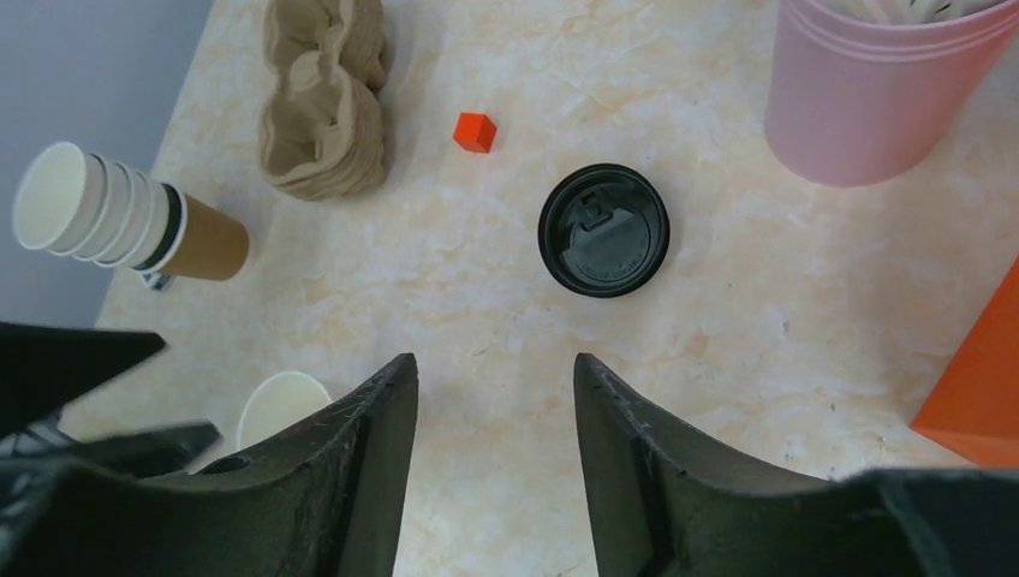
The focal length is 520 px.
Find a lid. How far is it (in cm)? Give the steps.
Location: (603, 227)
Edges: (587, 167), (619, 295)
Span in the image = √((619 − 587)² + (295 − 167)²) = 132 px
True span ≈ 9.5 cm
Distance from the camera = focal length × true span ÷ span in the image = 520 × 9.5 ÷ 132 = 37.4 cm
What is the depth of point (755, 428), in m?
0.34
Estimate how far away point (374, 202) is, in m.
0.50
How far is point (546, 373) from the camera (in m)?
0.40
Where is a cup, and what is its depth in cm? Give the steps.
Location: (61, 189)
Edges: (34, 249), (82, 152)
Span in the image = √((82 − 34)² + (249 − 152)²) = 108 px
True span ≈ 8.3 cm
Distance from the camera = focal length × true span ÷ span in the image = 520 × 8.3 ÷ 108 = 40.0 cm
